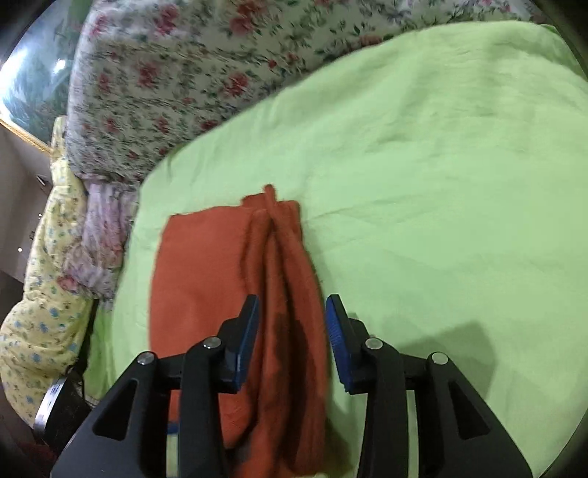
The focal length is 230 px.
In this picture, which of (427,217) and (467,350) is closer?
(467,350)

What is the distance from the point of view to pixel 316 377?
134 millimetres

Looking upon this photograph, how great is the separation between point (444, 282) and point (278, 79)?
10.71 inches

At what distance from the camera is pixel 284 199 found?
215 millimetres

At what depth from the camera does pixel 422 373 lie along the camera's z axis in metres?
0.065

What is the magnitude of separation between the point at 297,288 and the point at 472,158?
0.159 meters

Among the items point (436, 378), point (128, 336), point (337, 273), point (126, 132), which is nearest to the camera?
point (436, 378)

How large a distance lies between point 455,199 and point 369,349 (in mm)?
110

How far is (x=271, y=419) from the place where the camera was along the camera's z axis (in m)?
0.117

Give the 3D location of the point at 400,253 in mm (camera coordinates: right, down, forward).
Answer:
(69, 6, 135)

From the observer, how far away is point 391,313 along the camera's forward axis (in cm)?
12.8

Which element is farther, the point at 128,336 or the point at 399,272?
the point at 128,336

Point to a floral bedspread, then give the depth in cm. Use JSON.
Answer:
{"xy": [177, 81], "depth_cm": 22.5}

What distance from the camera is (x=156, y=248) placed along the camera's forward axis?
40.4cm

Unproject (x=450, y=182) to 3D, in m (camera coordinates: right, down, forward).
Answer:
(0.104, -0.041, 0.120)

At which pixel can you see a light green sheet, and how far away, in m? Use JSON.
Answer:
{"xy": [422, 166], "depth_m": 0.135}

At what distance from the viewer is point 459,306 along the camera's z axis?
0.329 ft

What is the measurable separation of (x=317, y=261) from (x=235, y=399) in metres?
0.121

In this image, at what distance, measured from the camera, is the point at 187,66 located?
0.202 meters
